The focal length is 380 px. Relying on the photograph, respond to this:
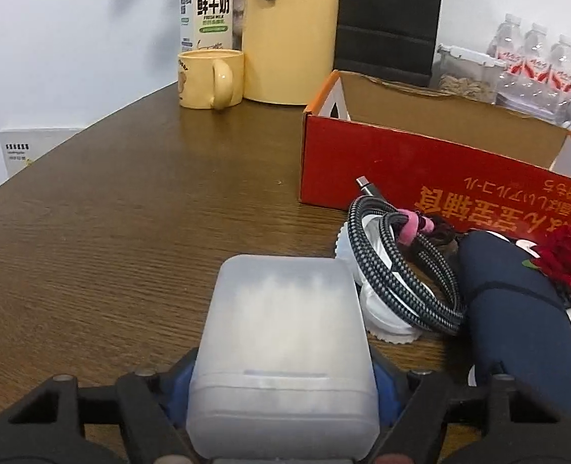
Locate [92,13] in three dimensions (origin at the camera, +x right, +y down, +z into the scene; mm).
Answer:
(-473, -553, 736)

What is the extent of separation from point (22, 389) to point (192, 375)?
0.353 feet

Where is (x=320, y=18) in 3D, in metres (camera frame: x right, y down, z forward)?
(0.049, -0.305, 0.477)

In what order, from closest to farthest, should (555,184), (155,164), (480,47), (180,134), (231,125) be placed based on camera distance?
(555,184)
(155,164)
(180,134)
(231,125)
(480,47)

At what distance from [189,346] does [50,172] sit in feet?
0.921

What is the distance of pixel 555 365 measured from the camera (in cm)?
12.6

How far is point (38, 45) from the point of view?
798 mm

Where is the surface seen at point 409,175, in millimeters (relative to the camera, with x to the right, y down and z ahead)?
(87, -41, 256)

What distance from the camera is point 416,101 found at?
1.424 ft

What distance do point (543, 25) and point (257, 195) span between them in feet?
2.380

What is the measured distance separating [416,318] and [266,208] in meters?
0.153

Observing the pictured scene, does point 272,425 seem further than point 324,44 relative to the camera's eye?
No

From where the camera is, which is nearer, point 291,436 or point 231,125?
point 291,436

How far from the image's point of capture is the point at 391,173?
0.848 feet

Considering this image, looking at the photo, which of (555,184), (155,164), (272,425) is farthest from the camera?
(155,164)

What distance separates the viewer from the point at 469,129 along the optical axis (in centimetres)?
43.3

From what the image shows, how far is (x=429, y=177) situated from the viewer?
0.829 ft

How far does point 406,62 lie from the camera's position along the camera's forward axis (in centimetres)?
58.2

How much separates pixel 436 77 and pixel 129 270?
610mm

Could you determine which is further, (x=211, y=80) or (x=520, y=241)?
(x=211, y=80)

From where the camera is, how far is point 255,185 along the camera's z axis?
31.5 centimetres

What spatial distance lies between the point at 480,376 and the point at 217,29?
628mm

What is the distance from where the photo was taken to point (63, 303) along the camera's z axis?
0.621 feet
